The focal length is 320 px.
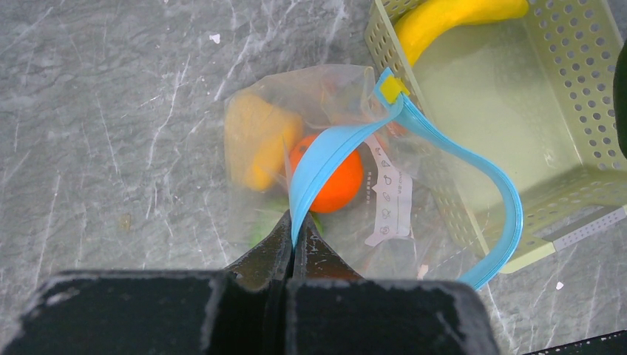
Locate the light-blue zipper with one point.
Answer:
[326, 151]

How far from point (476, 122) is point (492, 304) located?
0.722 ft

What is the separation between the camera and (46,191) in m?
0.340

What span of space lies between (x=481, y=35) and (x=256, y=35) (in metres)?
0.266

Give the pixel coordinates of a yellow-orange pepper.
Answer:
[255, 140]

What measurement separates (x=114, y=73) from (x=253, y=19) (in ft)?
0.537

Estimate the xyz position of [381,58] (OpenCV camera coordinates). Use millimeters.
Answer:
(73, -129, 340)

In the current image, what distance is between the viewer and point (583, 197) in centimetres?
35.1

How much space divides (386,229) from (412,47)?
0.180m

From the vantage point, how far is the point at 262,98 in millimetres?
345

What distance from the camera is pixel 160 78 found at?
13.75 inches

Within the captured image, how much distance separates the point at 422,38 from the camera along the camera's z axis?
30.9 centimetres

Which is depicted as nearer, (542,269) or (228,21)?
(228,21)

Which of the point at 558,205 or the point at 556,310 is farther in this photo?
the point at 556,310

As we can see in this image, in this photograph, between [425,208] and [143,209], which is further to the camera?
[425,208]

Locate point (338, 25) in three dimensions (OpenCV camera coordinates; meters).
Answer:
(0.029, -0.177, 0.365)

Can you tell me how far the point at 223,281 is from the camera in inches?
1.39

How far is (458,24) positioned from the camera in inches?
12.42

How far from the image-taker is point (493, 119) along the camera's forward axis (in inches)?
14.95
